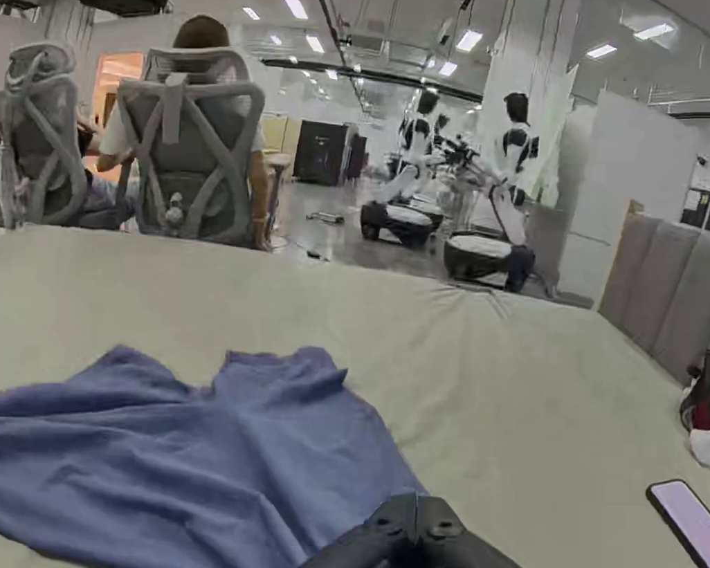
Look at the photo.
Question: What's the range from the camera to the spot at pixel (x=119, y=414)? (in centimeters)
Answer: 37.6 centimeters

Question: Distance of the spot at pixel (x=302, y=206) from the lens? (in centimeters)
Answer: 519.2 centimeters

Question: What's the camera depth reading for the spot at pixel (x=517, y=23)? (in centimeters)
Answer: 479.4 centimeters

